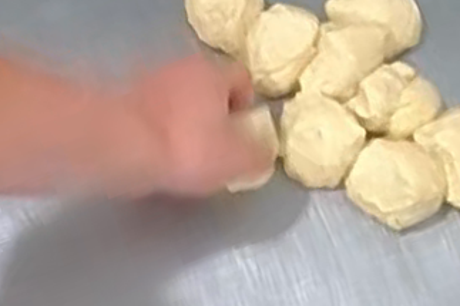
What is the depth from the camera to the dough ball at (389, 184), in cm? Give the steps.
Edges: (344, 184), (446, 184)
Real size parallel to the image plane: about 6.7 cm
Apparent size = 446 - 344 = 102 px
Focal length: about 890 px
Distance = focal length * real size / apparent size = 890 * 6.7 / 102 = 58.5 cm
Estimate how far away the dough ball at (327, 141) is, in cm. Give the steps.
Edges: (321, 94), (321, 189)
Real size parallel to the image plane: about 6.4 cm
Apparent size = 189 - 94 = 95 px
Distance = focal length * real size / apparent size = 890 * 6.4 / 95 = 60.0 cm
